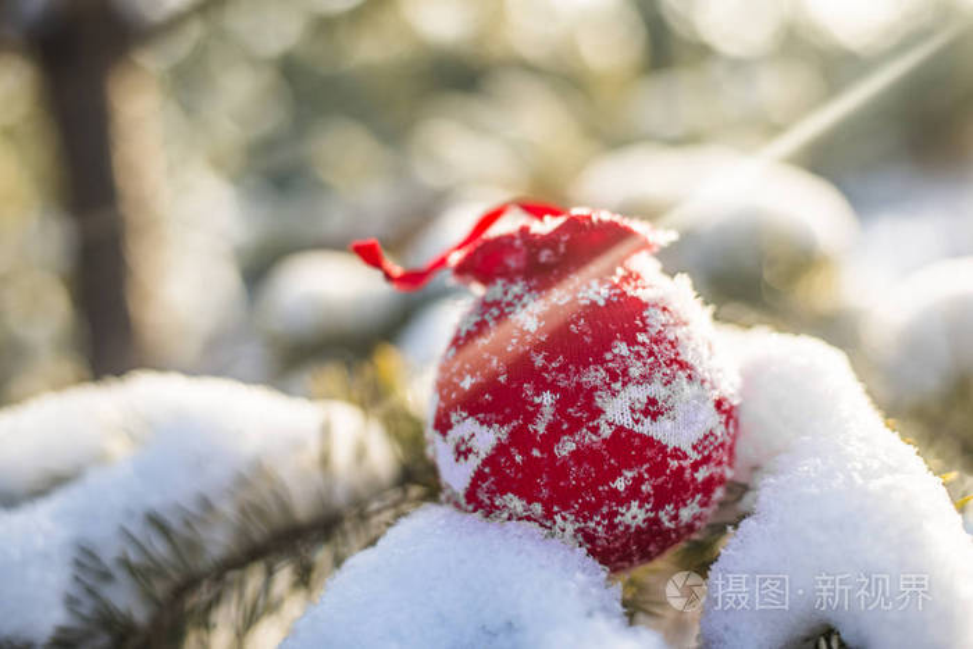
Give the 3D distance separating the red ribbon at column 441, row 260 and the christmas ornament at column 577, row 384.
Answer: Around 4.9 centimeters.
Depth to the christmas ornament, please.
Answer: Around 22.6 centimeters.
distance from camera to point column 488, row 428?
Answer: Around 22.9 centimeters.
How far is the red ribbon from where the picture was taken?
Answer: Around 24.4 centimeters.
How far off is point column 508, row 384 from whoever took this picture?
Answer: Around 22.9 centimeters.
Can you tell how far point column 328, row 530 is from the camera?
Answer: Around 26.2 centimeters.
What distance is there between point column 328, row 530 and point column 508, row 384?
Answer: Around 7.3 centimeters.
